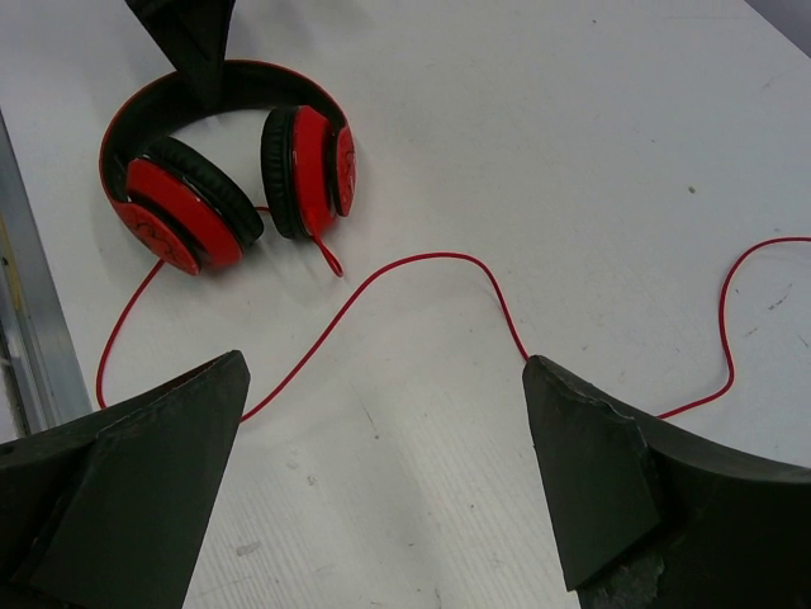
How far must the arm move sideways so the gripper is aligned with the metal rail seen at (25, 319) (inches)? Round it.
About 10 in to the left, I think.

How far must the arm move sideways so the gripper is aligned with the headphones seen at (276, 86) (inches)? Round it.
About 4 in to the left, I think.

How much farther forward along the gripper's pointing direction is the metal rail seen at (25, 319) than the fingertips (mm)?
127 mm.

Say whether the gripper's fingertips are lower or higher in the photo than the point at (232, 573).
The gripper's fingertips are higher in the photo.

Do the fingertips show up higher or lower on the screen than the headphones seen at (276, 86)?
In the photo, the fingertips appear lower than the headphones seen at (276, 86).

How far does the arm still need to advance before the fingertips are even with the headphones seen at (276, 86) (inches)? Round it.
Roughly 12 in.

